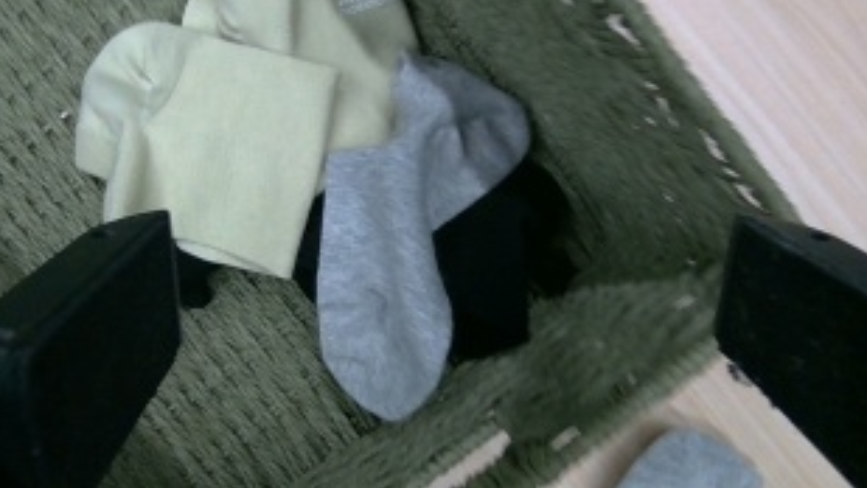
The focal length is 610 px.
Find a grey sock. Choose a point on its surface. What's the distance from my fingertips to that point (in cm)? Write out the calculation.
Where the fingertips would meet: pixel (442, 234), depth: about 11.2 cm
Grey sock: pixel (405, 183), depth: about 20.5 cm
Forward = object depth - fingertip depth = 20.5 - 11.2 = 9.3 cm
Right of the fingertips: about -0.5 cm
Down from the fingertips: about -1.1 cm
Distance = sqrt(forward^2 + right^2 + down^2) = sqrt(9.3^2 + (-0.5)^2 + (-1.1)^2) = 9.4 cm
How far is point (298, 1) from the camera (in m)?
0.237
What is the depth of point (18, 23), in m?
0.259
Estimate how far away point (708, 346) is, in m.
0.147
